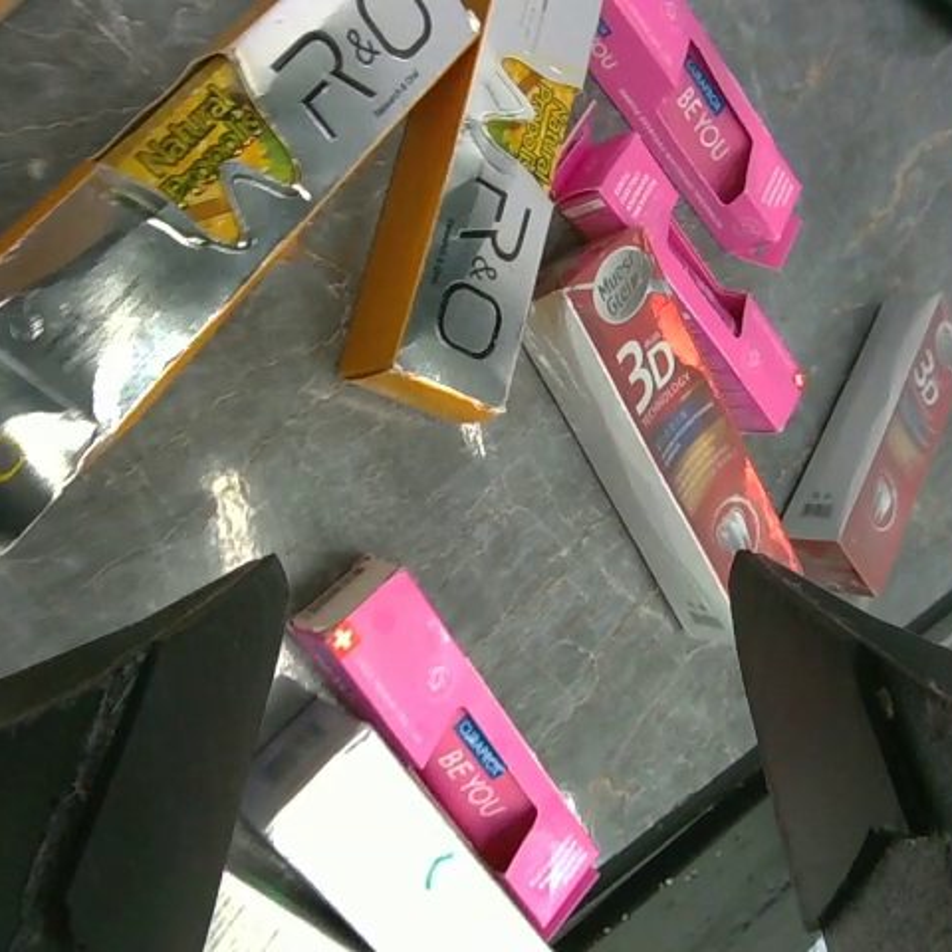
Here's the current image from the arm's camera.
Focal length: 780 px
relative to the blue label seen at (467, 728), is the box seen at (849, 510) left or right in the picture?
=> Right
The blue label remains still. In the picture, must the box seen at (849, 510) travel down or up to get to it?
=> Down
